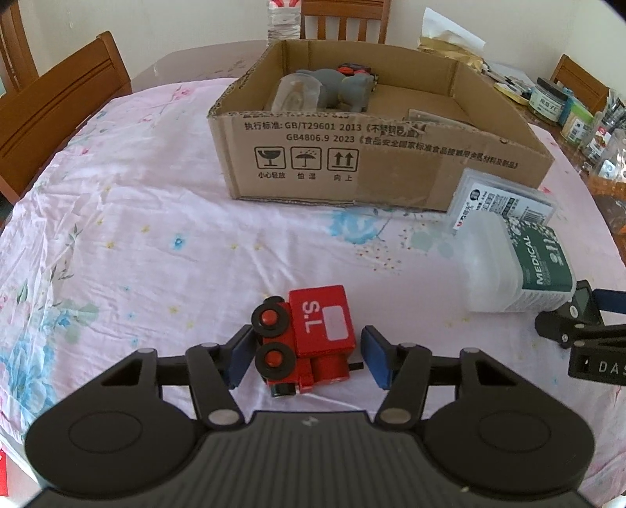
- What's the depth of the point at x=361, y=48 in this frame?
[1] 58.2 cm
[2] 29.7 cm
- [2]
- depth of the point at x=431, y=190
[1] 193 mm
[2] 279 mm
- [1]
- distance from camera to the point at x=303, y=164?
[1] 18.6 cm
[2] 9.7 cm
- [1]
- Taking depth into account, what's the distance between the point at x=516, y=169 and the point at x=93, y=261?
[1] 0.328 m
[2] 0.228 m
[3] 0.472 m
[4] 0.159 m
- [1]
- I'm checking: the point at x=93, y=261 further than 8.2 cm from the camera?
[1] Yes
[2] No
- [1]
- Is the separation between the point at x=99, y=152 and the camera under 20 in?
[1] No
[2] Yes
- [2]
